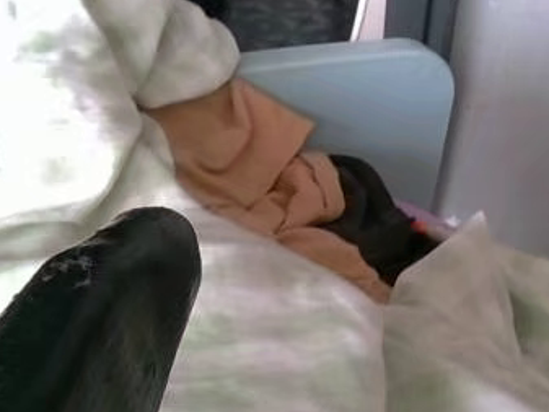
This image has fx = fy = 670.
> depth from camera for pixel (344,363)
About 0.160 meters.
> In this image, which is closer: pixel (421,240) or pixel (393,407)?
Pixel (393,407).
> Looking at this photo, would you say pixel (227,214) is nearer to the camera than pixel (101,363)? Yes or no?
No.
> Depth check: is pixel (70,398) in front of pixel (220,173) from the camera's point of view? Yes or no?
Yes.
